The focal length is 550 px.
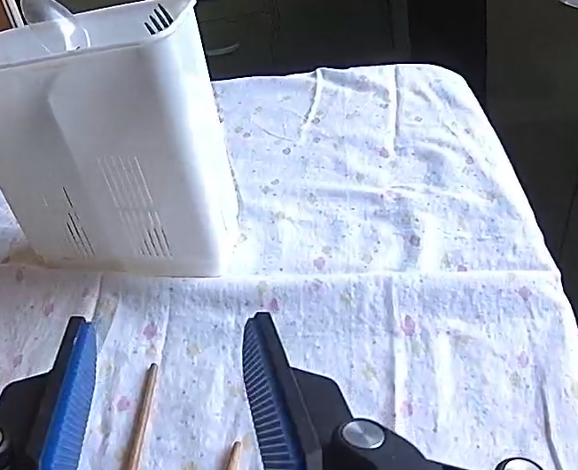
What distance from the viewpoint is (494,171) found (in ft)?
1.216

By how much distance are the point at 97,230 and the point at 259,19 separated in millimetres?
1712

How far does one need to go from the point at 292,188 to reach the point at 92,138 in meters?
0.161

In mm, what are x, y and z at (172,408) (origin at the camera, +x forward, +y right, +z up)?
(268, -57, -90)

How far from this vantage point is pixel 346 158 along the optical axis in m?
0.410

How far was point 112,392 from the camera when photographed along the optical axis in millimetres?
276

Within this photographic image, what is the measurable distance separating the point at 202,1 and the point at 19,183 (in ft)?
5.517

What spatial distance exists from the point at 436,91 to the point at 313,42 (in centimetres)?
156.8

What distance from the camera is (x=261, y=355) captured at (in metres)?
0.107

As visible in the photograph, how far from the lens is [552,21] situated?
0.696 metres

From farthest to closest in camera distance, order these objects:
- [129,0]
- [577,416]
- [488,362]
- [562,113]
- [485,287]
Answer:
[129,0]
[562,113]
[485,287]
[488,362]
[577,416]

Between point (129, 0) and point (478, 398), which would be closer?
point (478, 398)

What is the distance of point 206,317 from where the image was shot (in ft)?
1.011

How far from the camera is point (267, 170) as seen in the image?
412mm

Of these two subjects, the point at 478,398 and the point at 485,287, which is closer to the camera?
the point at 478,398

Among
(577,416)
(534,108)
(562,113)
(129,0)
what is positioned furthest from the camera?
(129,0)

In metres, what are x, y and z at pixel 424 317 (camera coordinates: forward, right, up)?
(0.291, 0.075, -0.044)

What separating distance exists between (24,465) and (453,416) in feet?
0.717

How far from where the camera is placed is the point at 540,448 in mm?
225

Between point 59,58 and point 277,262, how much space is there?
17.5cm

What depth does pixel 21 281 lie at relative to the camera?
1.136 ft

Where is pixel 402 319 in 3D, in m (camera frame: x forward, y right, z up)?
(0.291, 0.063, -0.046)

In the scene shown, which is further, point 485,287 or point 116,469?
point 485,287
